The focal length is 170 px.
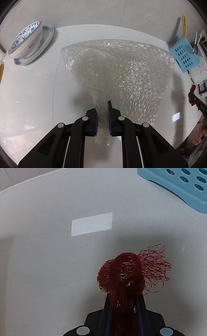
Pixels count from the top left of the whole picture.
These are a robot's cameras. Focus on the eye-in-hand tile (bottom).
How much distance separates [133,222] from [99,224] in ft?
0.16

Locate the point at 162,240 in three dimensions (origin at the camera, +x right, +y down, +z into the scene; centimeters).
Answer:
(7.6, -1.5, 21.1)

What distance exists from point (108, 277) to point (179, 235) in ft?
0.49

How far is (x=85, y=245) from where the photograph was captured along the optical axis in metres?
0.23

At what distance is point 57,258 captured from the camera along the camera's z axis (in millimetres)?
227

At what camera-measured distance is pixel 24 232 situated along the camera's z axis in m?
0.26

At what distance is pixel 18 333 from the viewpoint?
0.606 feet

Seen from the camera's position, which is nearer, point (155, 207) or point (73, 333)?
point (73, 333)

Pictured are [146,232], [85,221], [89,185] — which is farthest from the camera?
[89,185]

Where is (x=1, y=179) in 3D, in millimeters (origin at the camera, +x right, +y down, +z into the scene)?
(-249, -172, 324)

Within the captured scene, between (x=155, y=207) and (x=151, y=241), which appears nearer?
(x=151, y=241)

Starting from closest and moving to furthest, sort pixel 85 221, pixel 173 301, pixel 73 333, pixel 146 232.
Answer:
pixel 73 333 < pixel 173 301 < pixel 146 232 < pixel 85 221

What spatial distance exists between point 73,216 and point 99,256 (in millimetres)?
86

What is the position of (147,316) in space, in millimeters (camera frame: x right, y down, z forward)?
(22, 34, 81)

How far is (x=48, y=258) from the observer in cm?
22.9

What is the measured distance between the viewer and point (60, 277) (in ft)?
0.69

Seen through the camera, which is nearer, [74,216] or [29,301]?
[29,301]

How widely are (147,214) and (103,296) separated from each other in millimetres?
132

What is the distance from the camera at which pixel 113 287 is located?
10.2 centimetres

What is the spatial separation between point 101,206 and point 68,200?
0.215 ft

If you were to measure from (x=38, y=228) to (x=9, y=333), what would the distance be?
0.17 m

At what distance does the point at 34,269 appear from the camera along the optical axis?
0.23m

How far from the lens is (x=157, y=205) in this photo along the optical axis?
240mm
